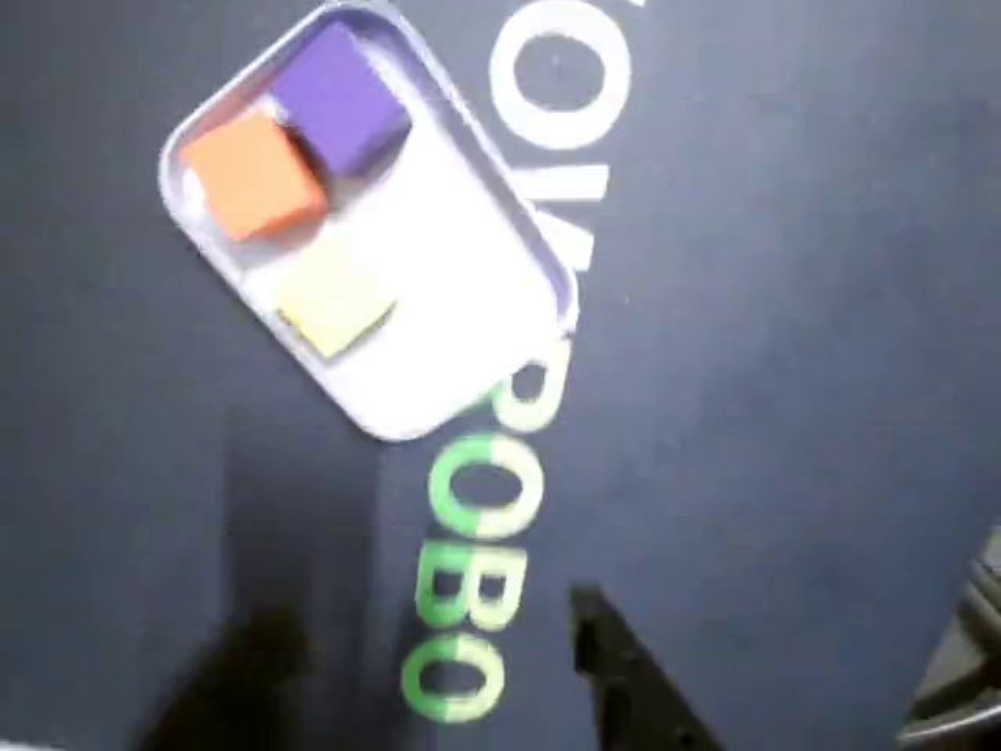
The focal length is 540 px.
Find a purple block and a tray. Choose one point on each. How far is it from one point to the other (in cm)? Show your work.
Purple block: at (329, 89), depth ≈ 14.2 cm
Tray: at (440, 222), depth ≈ 17.1 cm
Gap in the image plane ≈ 3.7 cm
Depth gap = 17.1 - 14.2 = 2.9 cm
Distance = sqrt(gap in the image plane^2 + depth gap^2) = sqrt(3.7^2 + 2.9^2) = 4.7 cm
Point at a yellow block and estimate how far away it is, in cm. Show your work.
Position in the image: (332, 298)
Opposite edges: (297, 265), (363, 331)
Size in the image = sqrt((363 - 297)^2 + (331 - 265)^2) = 93 px
Actual size ≈ 2.8 cm
Depth = focal length * actual size / size in the image = 540 * 2.8 / 93 = 16.3 cm
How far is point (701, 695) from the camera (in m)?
0.23
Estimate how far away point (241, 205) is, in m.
0.14
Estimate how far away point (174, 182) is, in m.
0.16
